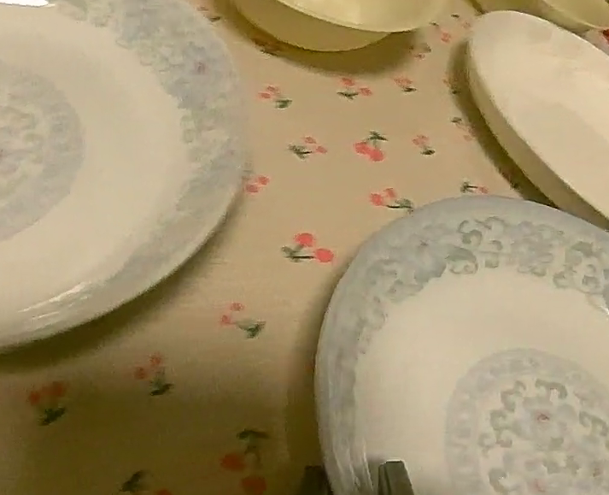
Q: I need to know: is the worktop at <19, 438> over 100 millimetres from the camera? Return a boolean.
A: true
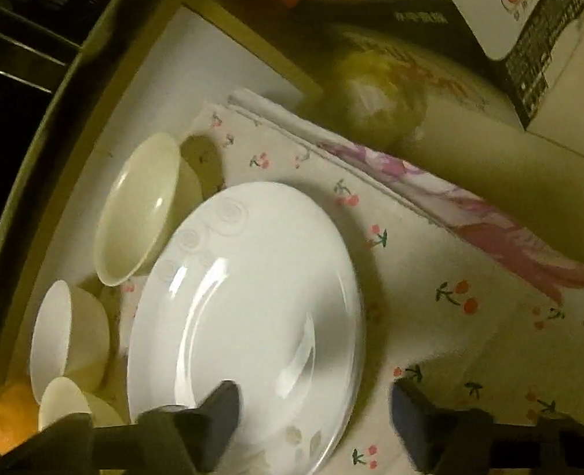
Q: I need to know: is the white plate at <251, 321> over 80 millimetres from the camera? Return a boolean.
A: true
